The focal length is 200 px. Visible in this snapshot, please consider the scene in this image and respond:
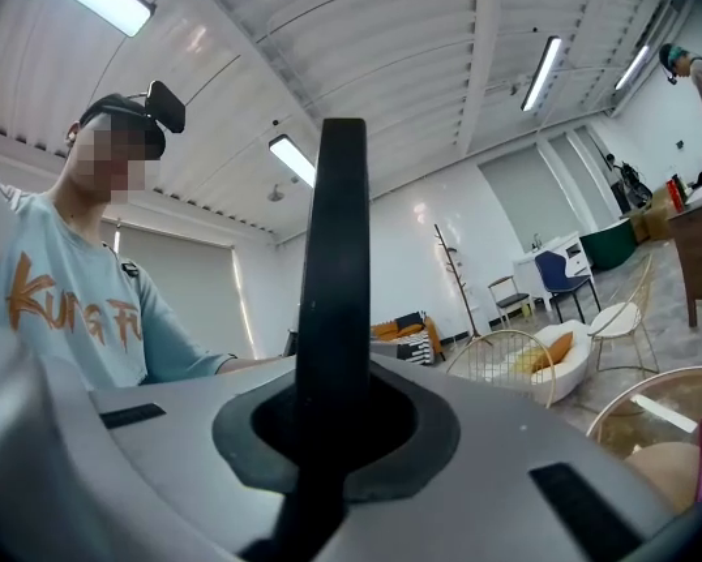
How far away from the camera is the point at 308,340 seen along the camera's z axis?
7.1 cm

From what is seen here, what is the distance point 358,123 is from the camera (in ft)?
0.29

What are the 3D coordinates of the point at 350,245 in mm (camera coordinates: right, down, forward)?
(0, -14, 76)

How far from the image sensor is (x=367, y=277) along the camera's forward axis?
0.07m

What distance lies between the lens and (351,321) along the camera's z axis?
72mm

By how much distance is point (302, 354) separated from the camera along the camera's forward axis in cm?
7.0

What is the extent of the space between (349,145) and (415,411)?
0.12 m

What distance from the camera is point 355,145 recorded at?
85mm

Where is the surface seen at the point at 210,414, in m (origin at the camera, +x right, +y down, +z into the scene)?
(-0.044, 0.044, 0.049)

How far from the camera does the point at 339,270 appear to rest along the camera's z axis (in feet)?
0.24

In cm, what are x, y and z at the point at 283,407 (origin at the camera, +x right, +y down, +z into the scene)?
(-2.4, 4.8, 6.6)

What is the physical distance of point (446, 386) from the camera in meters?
0.07

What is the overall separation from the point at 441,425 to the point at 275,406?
55mm

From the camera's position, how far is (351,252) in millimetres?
76
